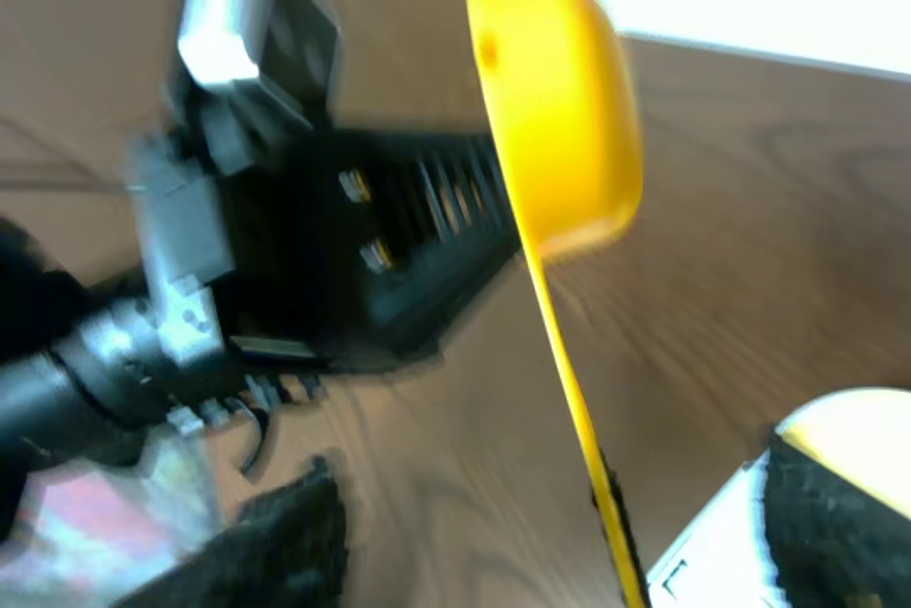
Question for the scene: gripper goes 11 cm ahead in its facing direction — is the bright yellow plastic scoop @ <545, 43> still beyond it?
No
how much sideways and how much vertical for the gripper to target the bright yellow plastic scoop @ <545, 43>
Slide 0.2 cm to the right and 7.3 cm up.
